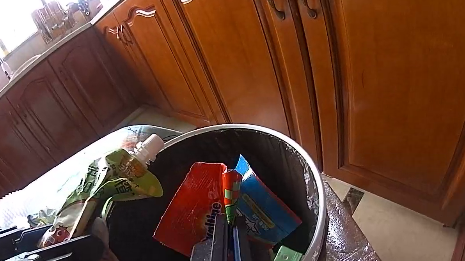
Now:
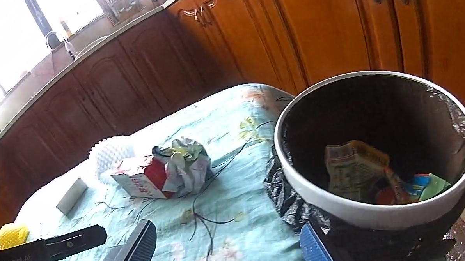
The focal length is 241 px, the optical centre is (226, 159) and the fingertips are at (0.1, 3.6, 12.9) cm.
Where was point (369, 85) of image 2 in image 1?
[224, 141]
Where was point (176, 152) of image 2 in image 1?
[41, 222]
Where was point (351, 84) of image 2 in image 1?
[203, 140]
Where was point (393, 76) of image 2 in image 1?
[249, 130]
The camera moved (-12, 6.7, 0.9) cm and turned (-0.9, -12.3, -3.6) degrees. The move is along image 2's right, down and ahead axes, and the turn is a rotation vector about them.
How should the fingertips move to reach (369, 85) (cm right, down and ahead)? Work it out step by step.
Match in image 1: (224, 141)
Lens distortion: too large to triangulate
Depth ≈ 24.4 cm
Right of the camera ≈ 17.3 cm
Down from the camera ≈ -8.9 cm
Offset = (right, down, depth) - fingertips = (17.3, -8.9, 24.4) - (0.1, 3.6, 12.9) = (17.2, -12.5, 11.5) cm
If I closed now, would that point be between the fingertips? no
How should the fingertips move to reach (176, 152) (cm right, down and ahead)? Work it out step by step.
Match in image 1: (41, 222)
Lens distortion: too large to triangulate
Depth ≈ 24.6 cm
Right of the camera = (x - centre x) × depth / focal length = (176 - 226) × 24.6 / 241 = -5.1 cm
Down from the camera = (y - centre y) × depth / focal length = (152 - 159) × 24.6 / 241 = -0.7 cm
Offset = (right, down, depth) - fingertips = (-5.1, -0.7, 24.6) - (0.1, 3.6, 12.9) = (-5.2, -4.3, 11.7) cm
If I closed now, would that point be between the fingertips? no
